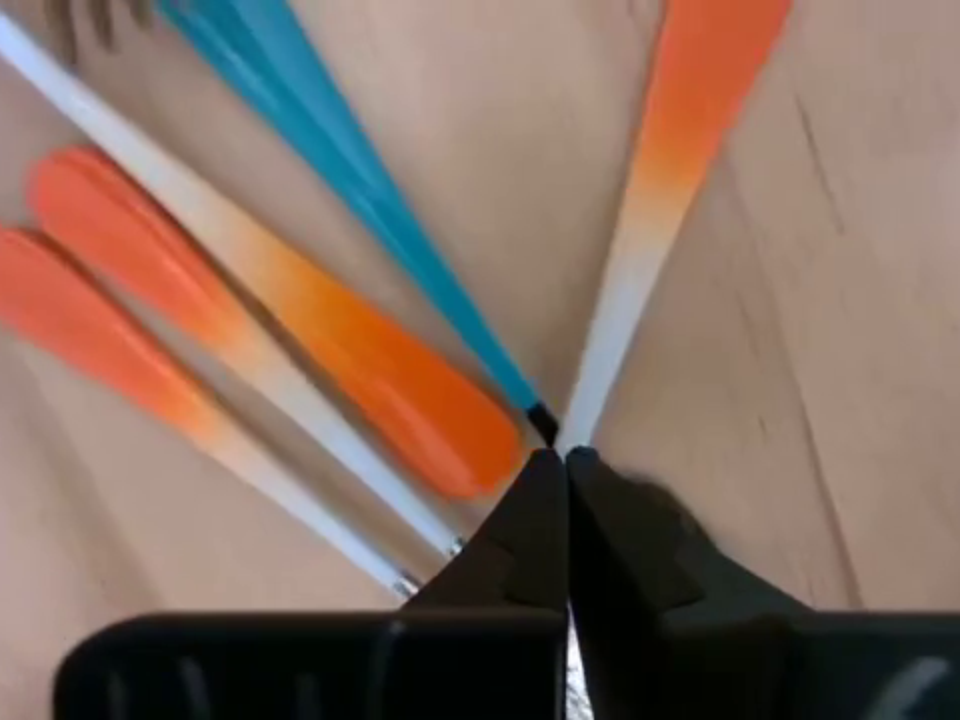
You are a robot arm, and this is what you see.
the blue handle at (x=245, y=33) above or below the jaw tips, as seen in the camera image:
above
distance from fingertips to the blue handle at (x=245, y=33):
9 centimeters
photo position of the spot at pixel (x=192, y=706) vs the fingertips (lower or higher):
lower
